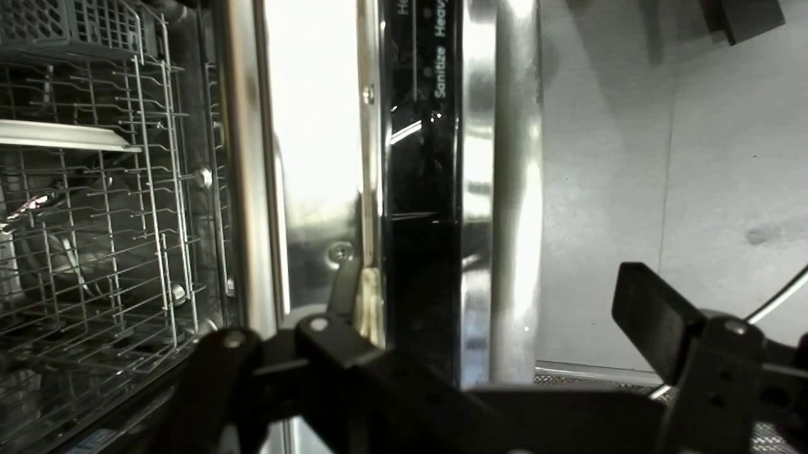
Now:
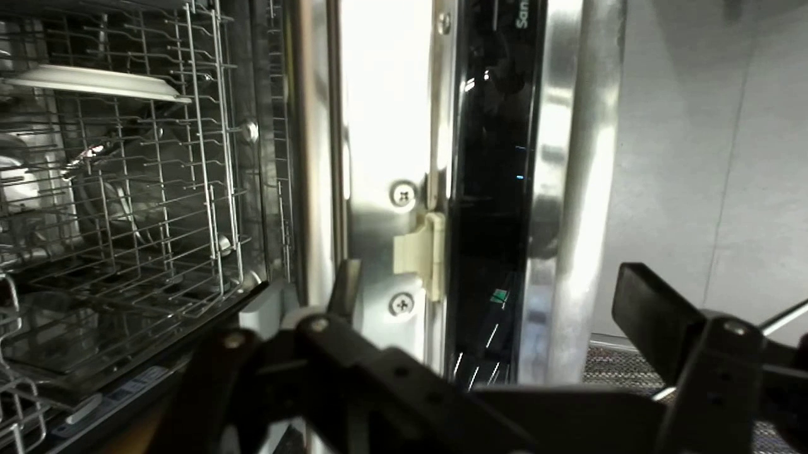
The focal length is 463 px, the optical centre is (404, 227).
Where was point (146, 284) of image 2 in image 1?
[94, 339]
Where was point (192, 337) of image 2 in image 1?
[144, 393]
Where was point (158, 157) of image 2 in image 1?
[107, 207]
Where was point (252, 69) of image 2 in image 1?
[205, 116]
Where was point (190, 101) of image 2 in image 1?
[140, 150]
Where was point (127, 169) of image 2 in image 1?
[73, 220]
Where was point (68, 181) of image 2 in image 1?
[9, 235]
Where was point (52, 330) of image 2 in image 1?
out of view
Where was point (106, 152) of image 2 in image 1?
[51, 204]
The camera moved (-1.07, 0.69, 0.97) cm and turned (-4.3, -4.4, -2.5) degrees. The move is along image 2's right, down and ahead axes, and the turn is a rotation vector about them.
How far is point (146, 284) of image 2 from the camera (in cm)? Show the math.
Match in image 1: (94, 339)
Lens distortion: small
Corrected for the turn = (94, 339) rotated by (4.3, 4.4, 2.5) degrees = (143, 287)
Parallax in x = 143 - 146 = -3 px, too small to triangulate
Depth by eye ≈ 78.0 cm
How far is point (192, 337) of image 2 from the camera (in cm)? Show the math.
Match in image 1: (144, 393)
Lens distortion: small
Corrected for the turn = (144, 393) rotated by (4.3, 4.4, 2.5) degrees = (188, 339)
Parallax in x = 188 - 192 = -4 px, too small to triangulate
Depth by eye ≈ 67.7 cm
